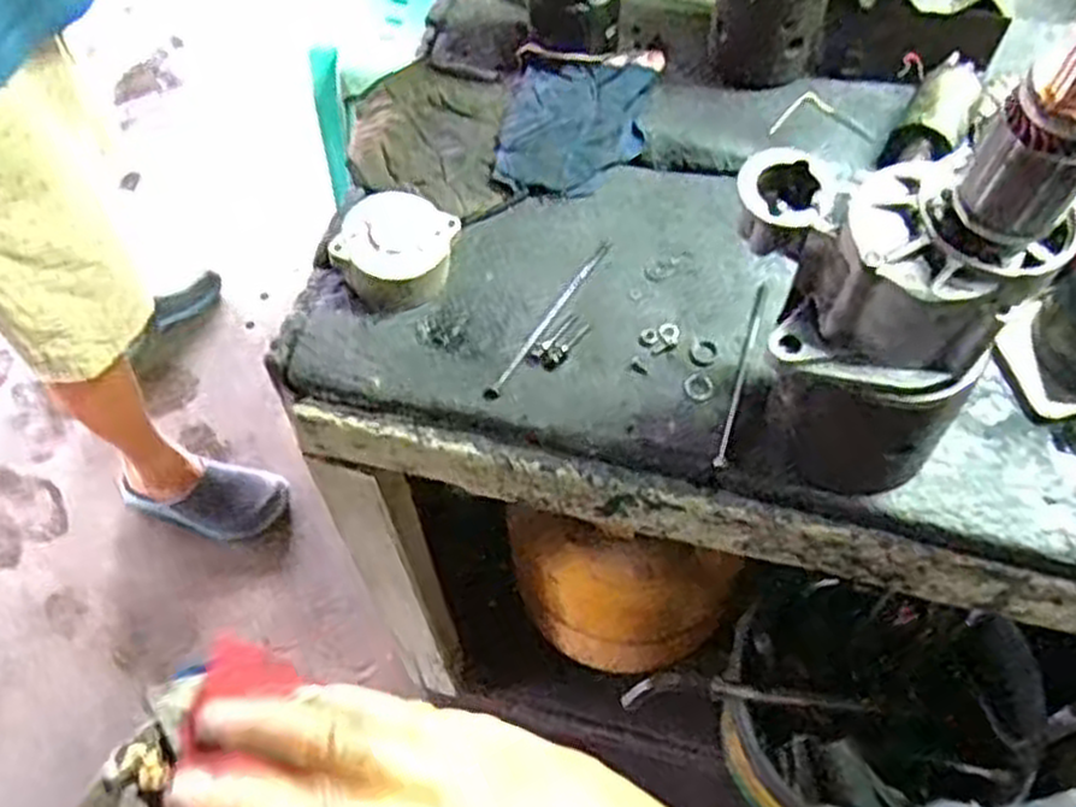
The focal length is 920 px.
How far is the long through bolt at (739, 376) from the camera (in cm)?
66.1
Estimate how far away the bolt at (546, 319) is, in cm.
68.7
